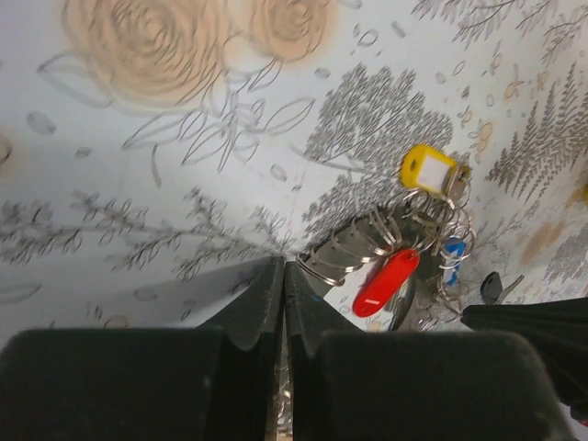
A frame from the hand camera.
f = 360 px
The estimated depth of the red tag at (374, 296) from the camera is 19.2 centimeters.
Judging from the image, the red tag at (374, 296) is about 4.8 centimeters long.
